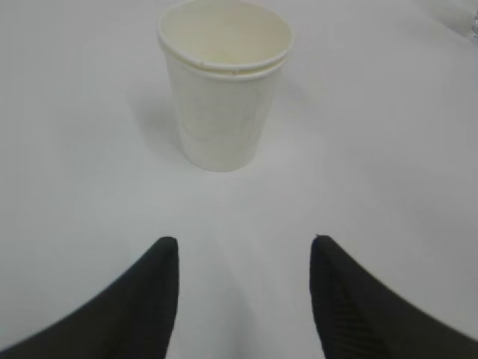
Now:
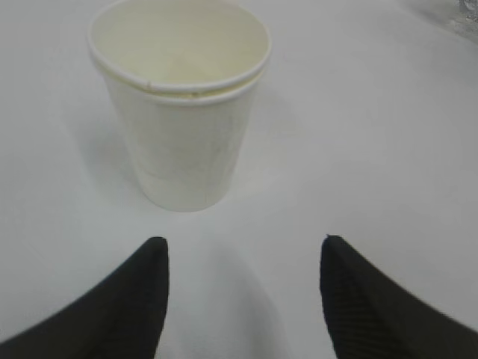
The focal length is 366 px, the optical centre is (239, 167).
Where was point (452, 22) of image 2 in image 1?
[471, 31]
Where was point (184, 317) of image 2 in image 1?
[211, 245]
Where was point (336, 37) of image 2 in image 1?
[359, 38]
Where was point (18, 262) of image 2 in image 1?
[88, 195]
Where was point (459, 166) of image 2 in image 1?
[454, 155]
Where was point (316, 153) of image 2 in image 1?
[329, 135]
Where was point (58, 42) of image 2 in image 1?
[119, 30]
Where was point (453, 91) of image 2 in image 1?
[460, 93]
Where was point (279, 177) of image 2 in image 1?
[295, 152]
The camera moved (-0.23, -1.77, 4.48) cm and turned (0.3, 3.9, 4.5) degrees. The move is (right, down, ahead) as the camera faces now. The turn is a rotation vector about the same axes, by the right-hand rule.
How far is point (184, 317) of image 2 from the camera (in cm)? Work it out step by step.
Same point in image 1: (211, 245)
Lens distortion: small
Without the rotation = (211, 245) rotated by (-0.3, -3.9, -4.5) degrees = (192, 251)
Disparity in y = 251 - 317 = -66 px
Pixels from centre = 251 - 167 = 84 px
Depth = (focal length * move down - pixels from centre * move ahead) / disparity = (366 * (-1.77) - 84 * 4.48) / (-66) = (-647.82 - 376.32) / (-66) = -1024.14 / (-66) = 15.5 cm
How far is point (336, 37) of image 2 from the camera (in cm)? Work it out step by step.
Same point in image 1: (359, 38)
Lens distortion: small
Without the rotation = (359, 38) rotated by (-0.3, -3.9, -4.5) degrees = (322, 35)
Disparity in x = 322 - 336 = -14 px
Pixels from centre = 322 - 239 = 83 px
Depth = (focal length * move right - pixels from centre * move ahead) / disparity = (366 * (-0.23) - 83 * 4.48) / (-14) = (-84.18 - 371.84) / (-14) = -456.02 / (-14) = 32.6 cm
